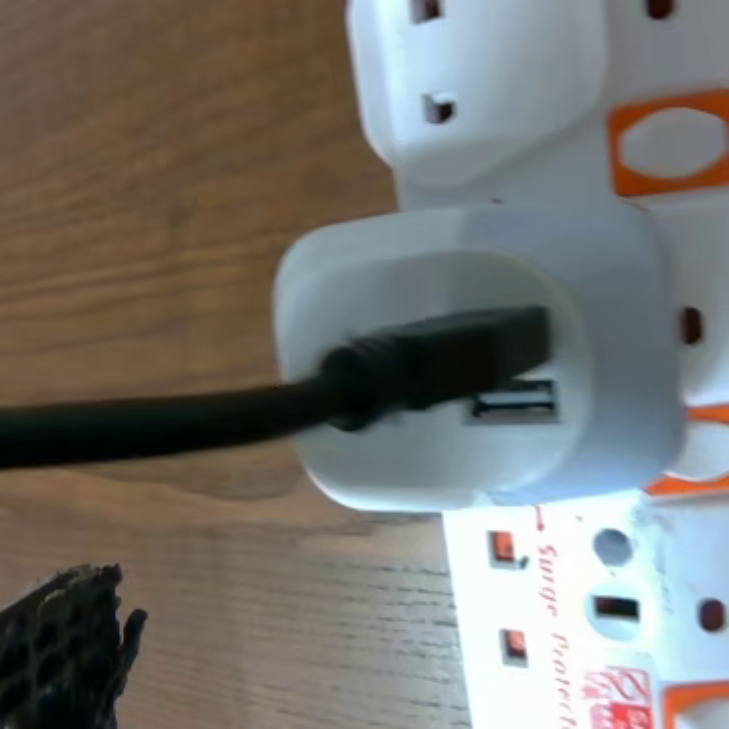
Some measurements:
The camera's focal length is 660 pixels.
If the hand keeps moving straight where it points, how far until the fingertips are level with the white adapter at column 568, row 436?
About 0.010 metres.

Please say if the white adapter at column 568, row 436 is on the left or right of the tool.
Right.

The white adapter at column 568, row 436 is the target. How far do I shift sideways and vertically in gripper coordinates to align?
0.022 metres right; 0.022 metres up.

